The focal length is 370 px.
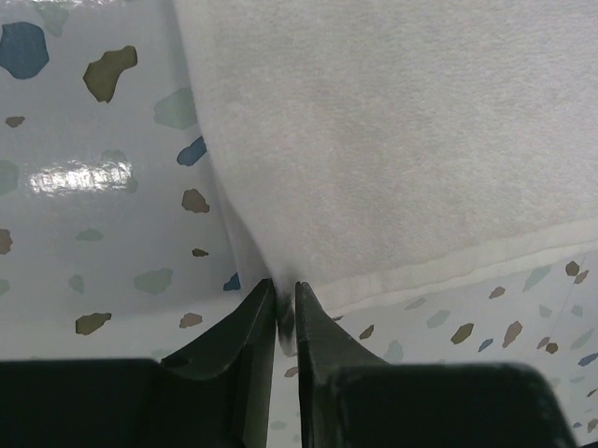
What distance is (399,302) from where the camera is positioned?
0.19m

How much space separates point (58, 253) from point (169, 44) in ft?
0.27

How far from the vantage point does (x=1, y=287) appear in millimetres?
130

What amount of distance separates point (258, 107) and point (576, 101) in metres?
0.13

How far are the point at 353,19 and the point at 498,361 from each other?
223 mm

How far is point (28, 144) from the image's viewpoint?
11.2 cm

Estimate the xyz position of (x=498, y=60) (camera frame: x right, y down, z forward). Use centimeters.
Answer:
(7.3, -6.3, 13.6)

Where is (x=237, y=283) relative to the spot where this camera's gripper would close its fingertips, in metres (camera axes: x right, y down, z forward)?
(-0.020, 0.000, 0.007)

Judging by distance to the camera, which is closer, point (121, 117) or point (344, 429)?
point (344, 429)

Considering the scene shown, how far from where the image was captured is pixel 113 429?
30mm

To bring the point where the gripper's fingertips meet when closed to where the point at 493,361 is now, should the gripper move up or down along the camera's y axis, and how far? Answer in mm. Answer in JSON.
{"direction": "down", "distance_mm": 63}

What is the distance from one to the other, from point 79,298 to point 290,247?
0.08m

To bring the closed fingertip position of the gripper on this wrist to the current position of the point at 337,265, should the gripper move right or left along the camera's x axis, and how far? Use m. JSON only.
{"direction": "right", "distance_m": 0.023}

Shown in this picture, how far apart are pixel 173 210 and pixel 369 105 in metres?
0.08

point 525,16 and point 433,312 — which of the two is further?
point 433,312

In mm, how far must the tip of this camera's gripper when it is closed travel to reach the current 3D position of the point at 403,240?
56

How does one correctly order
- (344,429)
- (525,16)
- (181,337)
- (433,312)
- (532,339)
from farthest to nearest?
(532,339) → (433,312) → (181,337) → (525,16) → (344,429)

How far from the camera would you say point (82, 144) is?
4.57 inches

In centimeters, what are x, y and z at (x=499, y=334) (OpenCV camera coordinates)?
(11.9, 6.6, 22.1)

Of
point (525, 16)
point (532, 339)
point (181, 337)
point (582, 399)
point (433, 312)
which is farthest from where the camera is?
point (582, 399)

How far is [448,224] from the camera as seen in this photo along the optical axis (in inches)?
6.41

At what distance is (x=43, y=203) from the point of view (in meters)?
0.12

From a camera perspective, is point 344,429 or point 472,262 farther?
point 472,262

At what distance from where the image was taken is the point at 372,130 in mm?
137

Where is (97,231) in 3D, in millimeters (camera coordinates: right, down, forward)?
(-75, 2, 130)

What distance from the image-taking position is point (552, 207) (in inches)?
6.79
